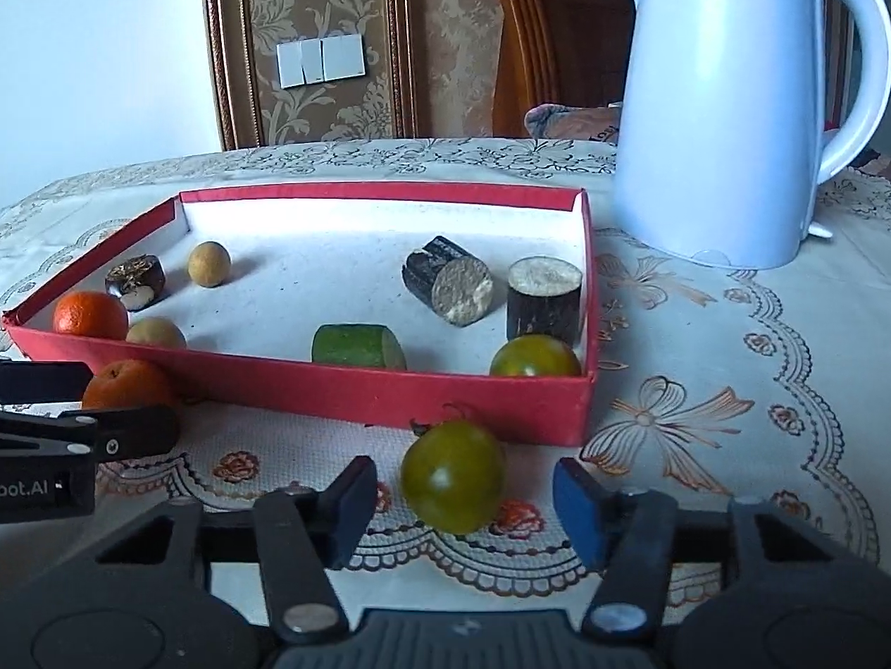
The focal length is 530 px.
### For a two-finger grasp, how wide is the dark sugarcane segment at (443, 275)?
[A] 1.8 cm [B] 3.1 cm
[B]

### Out of the dark sugarcane segment at (443, 275) and the white electric kettle, which is closer in?
[A] the white electric kettle [B] the dark sugarcane segment
[B]

### What's the span of the dark sugarcane segment at (443, 275) along its longest direction?
[A] 4.6 cm [B] 2.5 cm
[A]

### Give me the width of the green tomato at (454, 470), please.
[A] 1.4 cm [B] 6.7 cm [C] 3.1 cm
[C]

### Which lies at the greater depth: the yellow fruit at (153, 330) or the green tomato at (454, 470)?
[A] the yellow fruit [B] the green tomato
[A]

